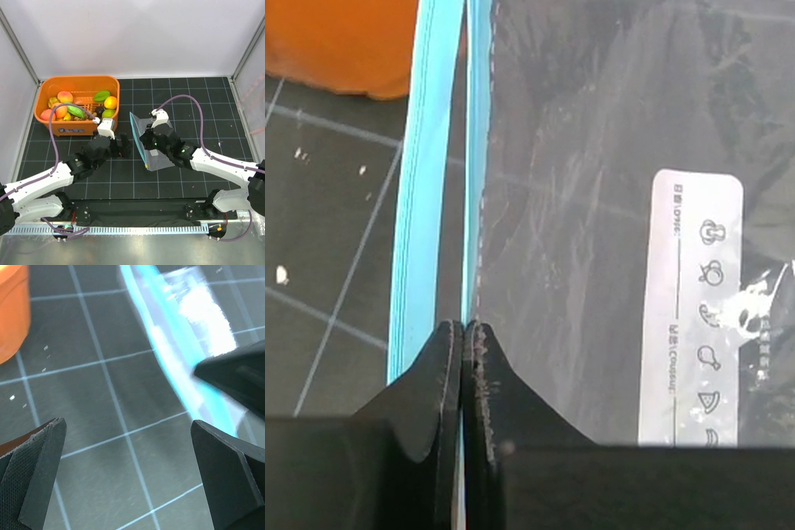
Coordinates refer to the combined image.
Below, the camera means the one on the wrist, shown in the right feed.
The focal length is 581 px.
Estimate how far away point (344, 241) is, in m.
0.335
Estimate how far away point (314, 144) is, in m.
0.354
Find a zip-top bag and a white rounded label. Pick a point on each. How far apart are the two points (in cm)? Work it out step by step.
Zip-top bag: pixel (634, 95), depth ≈ 28.0 cm
White rounded label: pixel (694, 307), depth ≈ 25.9 cm
Difference in the image plane ≈ 10.4 cm
Depth difference = 28.0 - 25.9 = 2.1 cm
Total distance = √(difference in the image plane² + depth difference²) = √(10.4² + 2.1²) = 10.6 cm
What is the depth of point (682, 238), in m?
0.266
